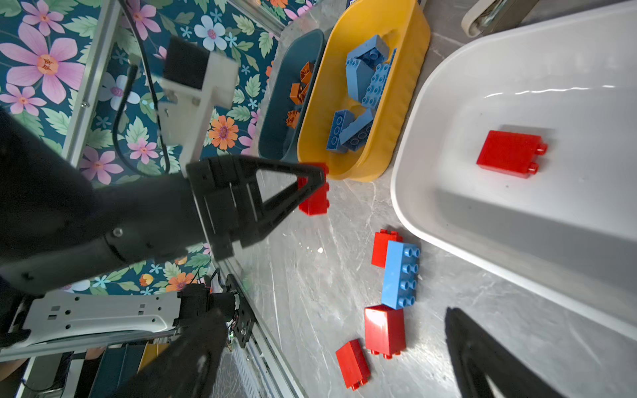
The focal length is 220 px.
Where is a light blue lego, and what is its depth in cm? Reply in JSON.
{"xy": [403, 253], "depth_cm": 23.7}
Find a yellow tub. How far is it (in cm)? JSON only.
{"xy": [394, 20], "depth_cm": 30.4}
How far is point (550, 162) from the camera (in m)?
0.18
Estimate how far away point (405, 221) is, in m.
0.20
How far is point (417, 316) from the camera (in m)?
0.24
